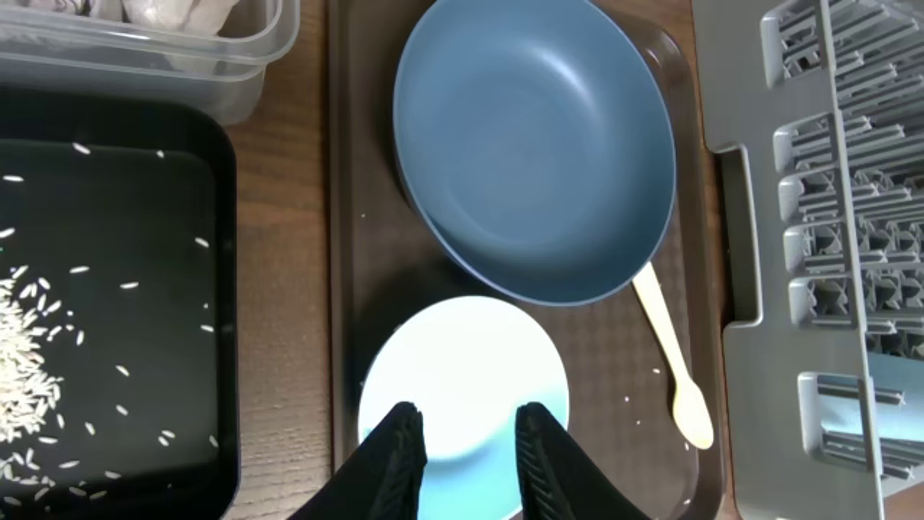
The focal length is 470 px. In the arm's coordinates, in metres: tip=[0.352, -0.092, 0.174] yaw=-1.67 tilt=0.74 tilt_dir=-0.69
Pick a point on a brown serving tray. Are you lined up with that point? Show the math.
Brown serving tray: pixel (396, 275)
Where the gripper would land if lowered straight down: (314, 362)
Gap right in the image ~ 0.044 m
Gap up in the image ~ 0.050 m
Image right, in the arm's axes = (cos(yaw), sin(yaw)) = (cos(-1.67), sin(-1.67)) = (-0.099, -0.995)
Image up, in the arm's axes = (-sin(yaw), cos(yaw)) = (0.995, -0.099)
Move = gap right * image right + gap up * image up = 0.044 * (-0.099, -0.995) + 0.050 * (0.995, -0.099) = (0.045, -0.049) m
Target = tip + move = (0.352, -0.092) + (0.045, -0.049) = (0.397, -0.141) m
Distance to move = sqrt(0.045**2 + (-0.049)**2) = 0.067 m
Lined up (within 0.02 m)? 0.067 >= 0.02, so no
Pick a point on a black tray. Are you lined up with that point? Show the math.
Black tray: pixel (110, 210)
Where the gripper would land if lowered straight down: (314, 362)
Gap right in the image ~ -0.099 m
Gap up in the image ~ 0.074 m
Image right, in the arm's axes = (cos(yaw), sin(yaw)) = (cos(-1.67), sin(-1.67)) = (-0.099, -0.995)
Image up, in the arm's axes = (-sin(yaw), cos(yaw)) = (0.995, -0.099)
Move = gap right * image right + gap up * image up = -0.099 * (-0.099, -0.995) + 0.074 * (0.995, -0.099) = (0.083, 0.091) m
Target = tip + move = (0.352, -0.092) + (0.083, 0.091) = (0.435, -0.001) m
Distance to move = sqrt(0.083**2 + 0.091**2) = 0.123 m
Lined up (within 0.02 m)? 0.123 >= 0.02, so no
